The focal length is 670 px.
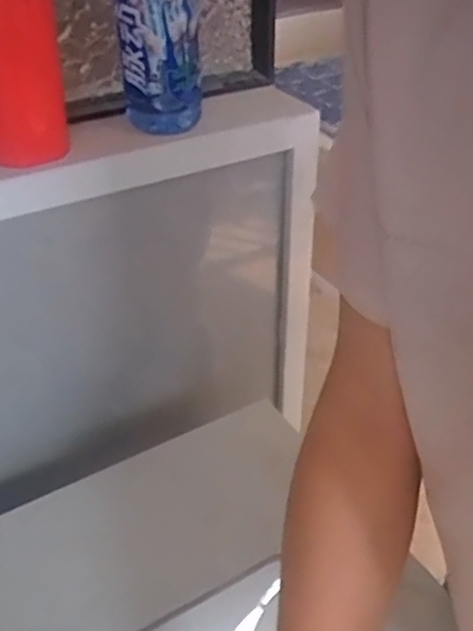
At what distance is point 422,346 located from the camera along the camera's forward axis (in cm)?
34.2

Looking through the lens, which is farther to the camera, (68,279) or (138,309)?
(138,309)

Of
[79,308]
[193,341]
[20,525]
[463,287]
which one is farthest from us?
[193,341]

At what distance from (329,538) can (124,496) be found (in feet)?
1.094

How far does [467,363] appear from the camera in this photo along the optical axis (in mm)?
311

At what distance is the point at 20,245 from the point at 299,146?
0.311 metres

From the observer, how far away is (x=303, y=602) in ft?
1.416

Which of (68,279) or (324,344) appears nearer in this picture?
(68,279)

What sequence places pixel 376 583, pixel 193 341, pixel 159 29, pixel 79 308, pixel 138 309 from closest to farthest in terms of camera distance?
pixel 376 583
pixel 159 29
pixel 79 308
pixel 138 309
pixel 193 341

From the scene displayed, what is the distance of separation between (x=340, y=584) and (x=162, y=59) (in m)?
0.463

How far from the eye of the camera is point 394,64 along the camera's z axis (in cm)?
28.1

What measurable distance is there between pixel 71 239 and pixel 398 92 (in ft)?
1.516

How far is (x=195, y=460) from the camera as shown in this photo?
73.6 cm

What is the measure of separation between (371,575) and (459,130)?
289 millimetres

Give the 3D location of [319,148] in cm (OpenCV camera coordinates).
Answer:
(9.2, -18.5, 74.7)

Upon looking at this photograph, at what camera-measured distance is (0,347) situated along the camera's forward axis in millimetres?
714

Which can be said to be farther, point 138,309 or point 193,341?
point 193,341

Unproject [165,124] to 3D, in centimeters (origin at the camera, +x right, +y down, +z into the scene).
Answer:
(-7.0, -18.9, 67.4)

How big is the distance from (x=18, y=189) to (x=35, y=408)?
0.304 metres

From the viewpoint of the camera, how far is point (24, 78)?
0.563 m

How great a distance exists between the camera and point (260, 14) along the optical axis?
2.455ft

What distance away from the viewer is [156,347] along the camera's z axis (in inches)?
35.30

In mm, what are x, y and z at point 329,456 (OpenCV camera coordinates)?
(60, 91, 433)
